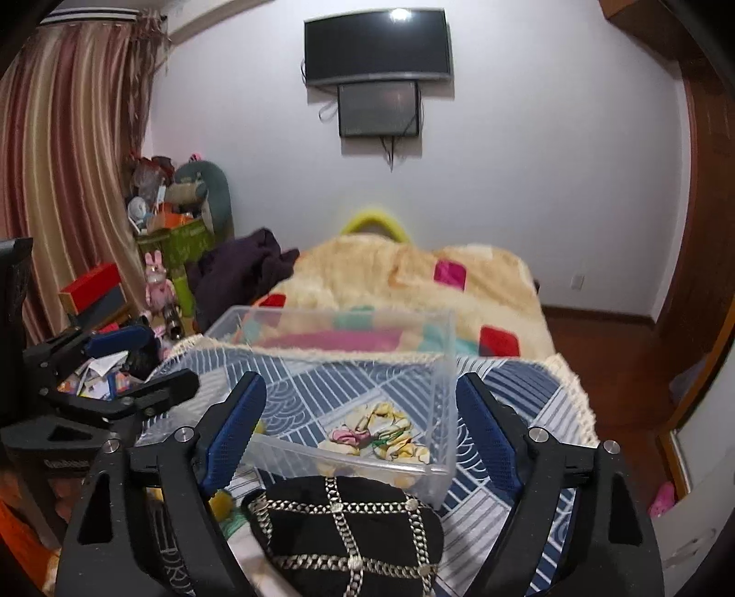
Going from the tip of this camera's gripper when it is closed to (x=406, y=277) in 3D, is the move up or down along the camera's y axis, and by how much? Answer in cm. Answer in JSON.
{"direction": "up", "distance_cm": 10.4}

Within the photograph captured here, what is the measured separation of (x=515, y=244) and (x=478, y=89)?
0.860 meters

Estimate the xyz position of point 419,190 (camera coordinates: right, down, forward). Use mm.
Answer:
(307, -586, 1356)

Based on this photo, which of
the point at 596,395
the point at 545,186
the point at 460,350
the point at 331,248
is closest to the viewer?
the point at 460,350

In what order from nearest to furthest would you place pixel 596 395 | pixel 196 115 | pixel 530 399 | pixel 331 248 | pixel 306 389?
pixel 530 399 < pixel 306 389 < pixel 331 248 < pixel 596 395 < pixel 196 115

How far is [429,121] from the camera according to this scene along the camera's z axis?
1.154m

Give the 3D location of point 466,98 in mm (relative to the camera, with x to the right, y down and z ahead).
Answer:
(527, -1009, 1046)

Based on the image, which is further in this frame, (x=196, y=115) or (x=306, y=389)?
(x=196, y=115)

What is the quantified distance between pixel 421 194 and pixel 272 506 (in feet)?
4.788

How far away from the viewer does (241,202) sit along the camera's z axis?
1.581 metres

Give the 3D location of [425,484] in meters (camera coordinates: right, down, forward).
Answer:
(0.039, 0.107, 0.142)

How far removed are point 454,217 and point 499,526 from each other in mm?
1445

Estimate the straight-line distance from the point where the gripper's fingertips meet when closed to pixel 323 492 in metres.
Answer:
0.087

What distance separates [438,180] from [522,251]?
0.617 meters

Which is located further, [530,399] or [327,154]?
[327,154]

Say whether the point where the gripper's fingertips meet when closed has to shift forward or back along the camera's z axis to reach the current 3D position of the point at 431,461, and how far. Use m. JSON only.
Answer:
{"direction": "forward", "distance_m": 0.056}

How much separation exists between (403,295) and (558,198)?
1.235m

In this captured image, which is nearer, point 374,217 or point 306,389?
point 306,389

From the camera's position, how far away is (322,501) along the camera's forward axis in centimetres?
14.2

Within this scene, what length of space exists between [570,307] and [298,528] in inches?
75.33

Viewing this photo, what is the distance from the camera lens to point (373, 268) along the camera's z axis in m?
0.728

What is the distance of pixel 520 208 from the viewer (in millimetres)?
1262

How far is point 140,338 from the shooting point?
0.587 ft

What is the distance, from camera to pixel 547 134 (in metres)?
1.015

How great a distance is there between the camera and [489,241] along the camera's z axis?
55.15 inches

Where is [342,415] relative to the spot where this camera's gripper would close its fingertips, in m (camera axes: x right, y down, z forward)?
(-0.018, 0.069, 0.128)

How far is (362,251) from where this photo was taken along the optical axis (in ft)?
2.543
